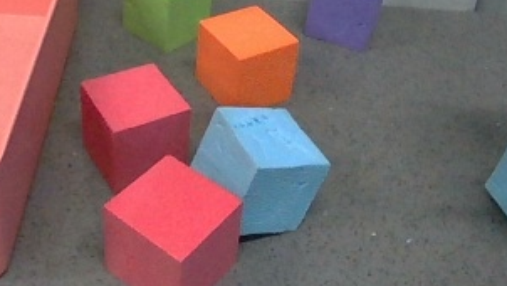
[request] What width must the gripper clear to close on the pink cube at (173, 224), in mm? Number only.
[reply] 82
